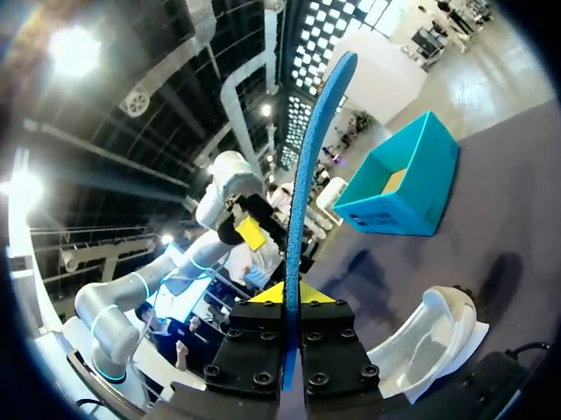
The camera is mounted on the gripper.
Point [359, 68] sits 3828 millimeters from the camera.
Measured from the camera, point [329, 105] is 71 millimeters away.
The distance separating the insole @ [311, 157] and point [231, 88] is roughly 6216 millimeters.
